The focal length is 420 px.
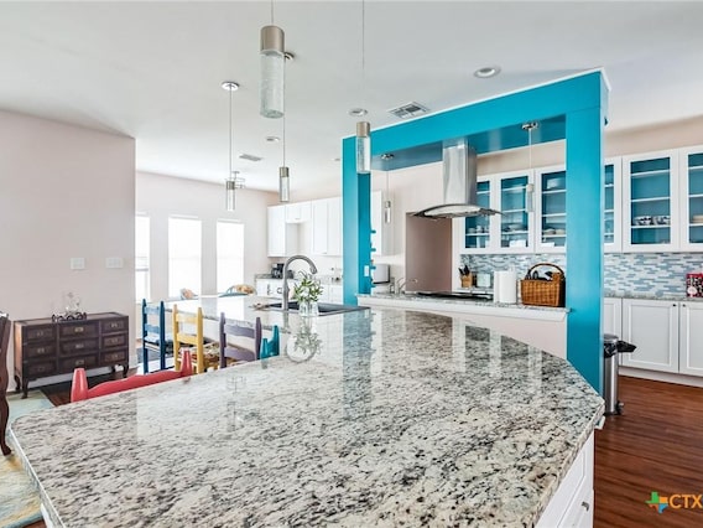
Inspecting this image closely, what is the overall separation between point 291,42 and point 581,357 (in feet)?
9.48

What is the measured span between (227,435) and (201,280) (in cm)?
674

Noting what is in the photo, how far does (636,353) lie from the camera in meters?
4.26

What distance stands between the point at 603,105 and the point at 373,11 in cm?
188

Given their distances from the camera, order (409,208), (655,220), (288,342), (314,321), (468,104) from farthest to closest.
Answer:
1. (409,208)
2. (655,220)
3. (468,104)
4. (314,321)
5. (288,342)

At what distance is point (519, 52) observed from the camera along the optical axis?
274cm

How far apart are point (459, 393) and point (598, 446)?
2264mm

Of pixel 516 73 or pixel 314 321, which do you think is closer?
pixel 314 321

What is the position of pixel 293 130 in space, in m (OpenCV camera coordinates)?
(-0.61, -1.42, 4.49)

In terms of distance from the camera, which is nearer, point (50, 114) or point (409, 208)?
point (50, 114)

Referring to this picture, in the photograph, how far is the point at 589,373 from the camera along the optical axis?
9.67ft

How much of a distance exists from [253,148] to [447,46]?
307 cm

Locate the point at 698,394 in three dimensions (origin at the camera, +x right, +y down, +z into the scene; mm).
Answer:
(3169, 1193, 3804)

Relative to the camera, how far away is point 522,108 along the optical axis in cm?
330

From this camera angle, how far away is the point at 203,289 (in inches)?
285

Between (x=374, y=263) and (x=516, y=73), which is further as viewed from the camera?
(x=374, y=263)

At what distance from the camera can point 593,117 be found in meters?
2.96

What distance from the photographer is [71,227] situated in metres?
4.33

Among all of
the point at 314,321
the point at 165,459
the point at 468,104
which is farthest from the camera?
the point at 468,104

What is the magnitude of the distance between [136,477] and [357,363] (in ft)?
2.67

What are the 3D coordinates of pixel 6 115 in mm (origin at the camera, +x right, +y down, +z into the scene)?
(-3177, -1363, 3919)

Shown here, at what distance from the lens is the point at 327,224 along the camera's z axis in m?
6.88

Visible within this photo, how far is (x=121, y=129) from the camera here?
14.6 ft
